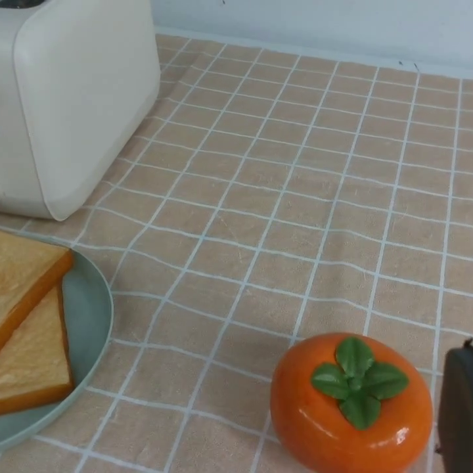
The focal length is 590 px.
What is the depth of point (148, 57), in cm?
58.5
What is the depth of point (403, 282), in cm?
46.5
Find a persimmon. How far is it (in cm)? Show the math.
Location: (351, 399)
Edges: (270, 403), (431, 403)
Apparent size = 431 − 270 = 161 px
Physical size ≈ 8.7 cm
Depth = focal length × physical size / apparent size = 590 × 8.7 / 161 = 31.9 cm
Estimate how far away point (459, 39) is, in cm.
71.4
